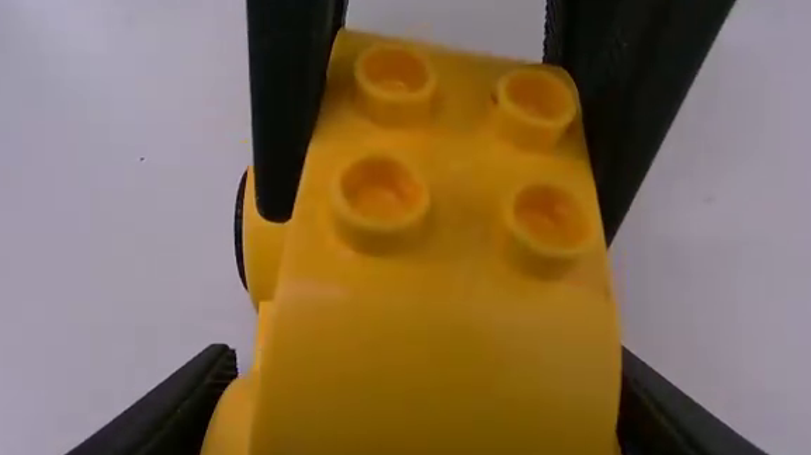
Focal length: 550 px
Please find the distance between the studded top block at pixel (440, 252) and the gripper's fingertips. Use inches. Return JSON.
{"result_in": 2.0}
